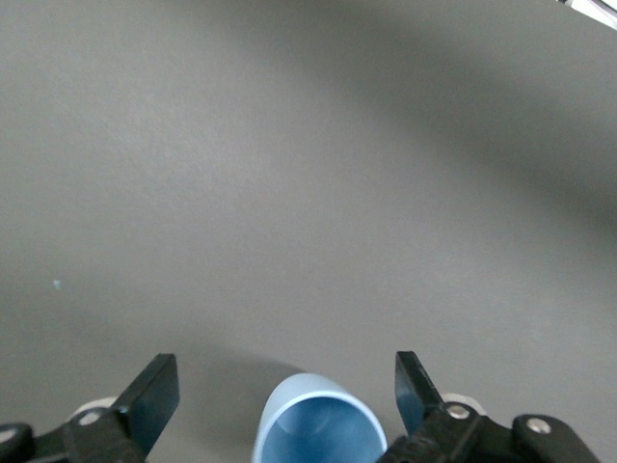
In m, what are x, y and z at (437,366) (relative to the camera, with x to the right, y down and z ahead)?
(0.110, 0.114, 0.325)

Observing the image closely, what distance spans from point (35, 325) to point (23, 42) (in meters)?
0.26

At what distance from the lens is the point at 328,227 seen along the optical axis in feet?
1.10

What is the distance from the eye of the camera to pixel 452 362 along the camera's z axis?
0.33 meters

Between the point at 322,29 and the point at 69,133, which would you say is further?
the point at 322,29

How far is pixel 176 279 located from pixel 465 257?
25.8cm

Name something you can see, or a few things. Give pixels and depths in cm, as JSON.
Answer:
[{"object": "cup", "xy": [320, 428], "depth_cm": 30.8}]

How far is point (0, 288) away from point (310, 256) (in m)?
0.27

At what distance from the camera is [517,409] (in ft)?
1.06

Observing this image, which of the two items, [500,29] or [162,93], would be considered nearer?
[162,93]

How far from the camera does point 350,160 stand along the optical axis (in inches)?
13.59

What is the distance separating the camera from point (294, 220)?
1.099 ft

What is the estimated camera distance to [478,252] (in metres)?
0.34

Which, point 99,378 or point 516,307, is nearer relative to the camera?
point 99,378

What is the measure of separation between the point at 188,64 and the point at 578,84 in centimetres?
38.3

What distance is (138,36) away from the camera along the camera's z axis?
351 mm

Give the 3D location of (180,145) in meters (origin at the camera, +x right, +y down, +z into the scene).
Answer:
(-0.119, -0.082, 0.339)

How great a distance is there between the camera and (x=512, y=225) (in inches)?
13.60
